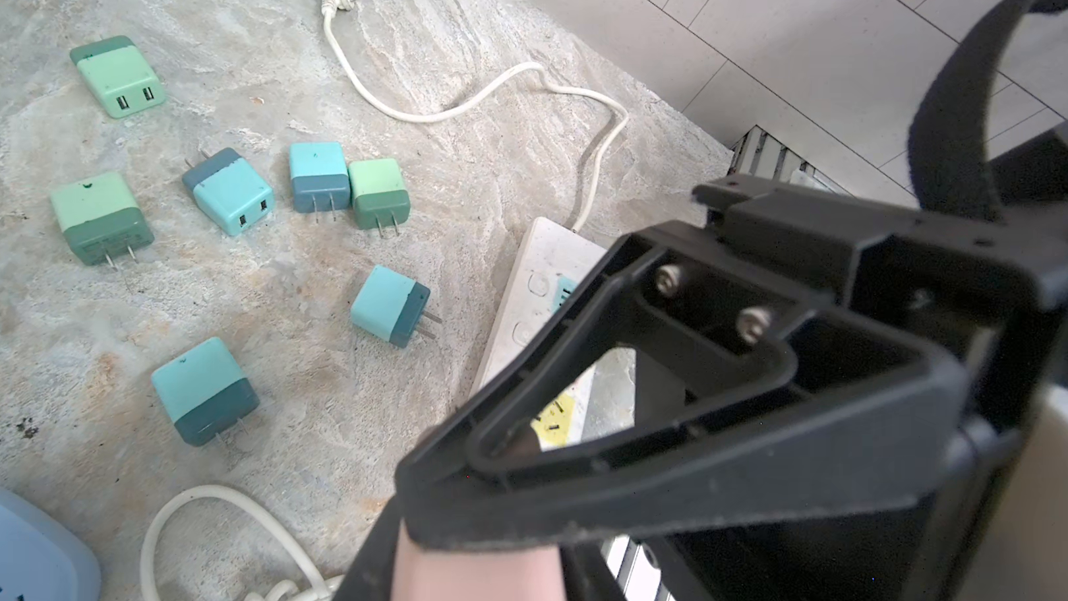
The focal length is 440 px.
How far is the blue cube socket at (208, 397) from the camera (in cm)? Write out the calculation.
Actual size ~ 4.8 cm
Edge pixels: (182, 354), (226, 428)
Size in pixels = sqrt((226 - 182)**2 + (428 - 354)**2) = 86 px
Depth = focal length * actual size / size in pixels = 440 * 4.8 / 86 = 24.6 cm
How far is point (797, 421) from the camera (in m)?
0.062
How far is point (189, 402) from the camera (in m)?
0.251
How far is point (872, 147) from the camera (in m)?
0.517
